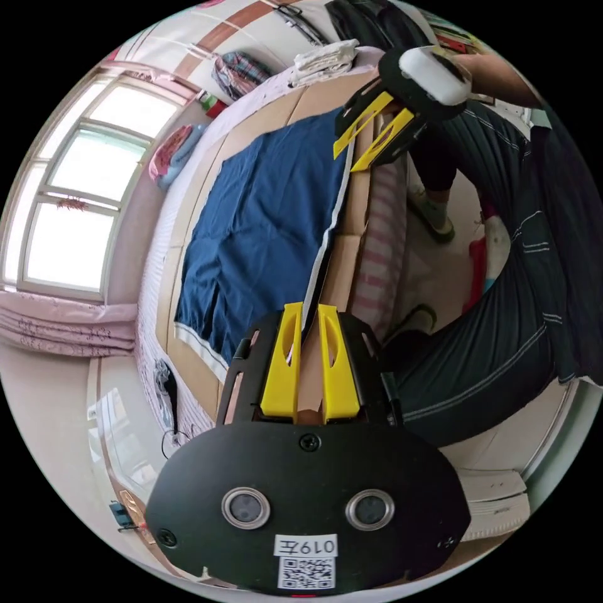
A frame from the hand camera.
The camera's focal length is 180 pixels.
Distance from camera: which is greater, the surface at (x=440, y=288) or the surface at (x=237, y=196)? The surface at (x=440, y=288)
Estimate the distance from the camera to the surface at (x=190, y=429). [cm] 99.7 cm
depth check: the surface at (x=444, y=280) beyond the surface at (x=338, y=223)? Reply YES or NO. YES
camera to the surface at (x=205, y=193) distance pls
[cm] 109.3 cm
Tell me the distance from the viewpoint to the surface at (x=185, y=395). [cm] 101.7 cm
